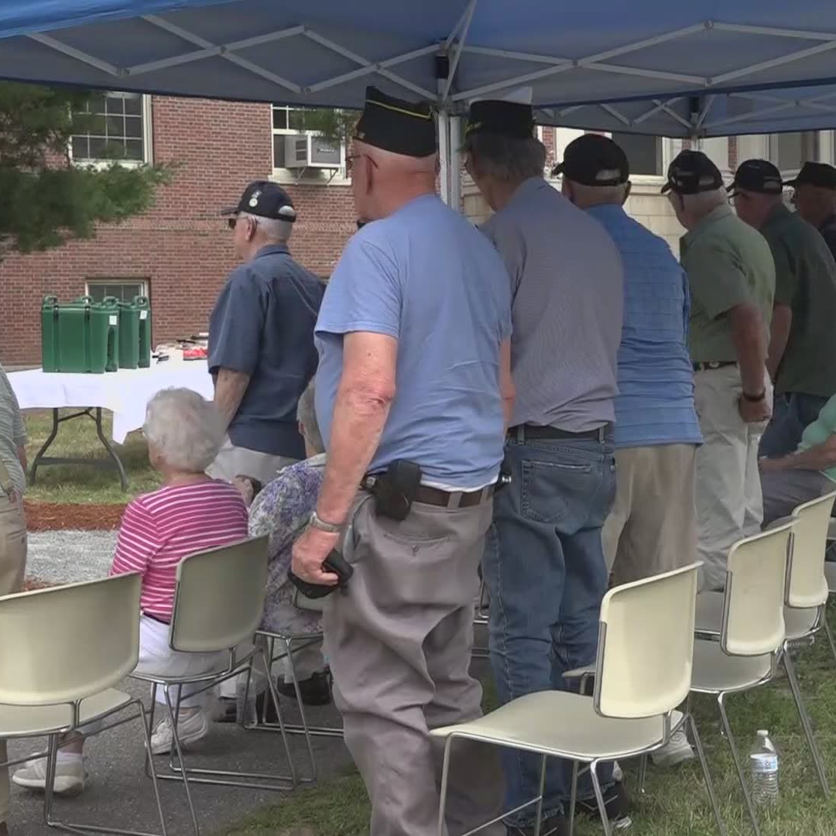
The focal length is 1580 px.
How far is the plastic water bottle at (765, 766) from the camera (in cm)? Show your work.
Edges: (763, 730), (763, 803)
True size ≈ 21.1 cm
Apparent size = 803 - 730 = 73 px
Depth = focal length × true size / apparent size = 1580 × 21.1 / 73 = 456.7 cm
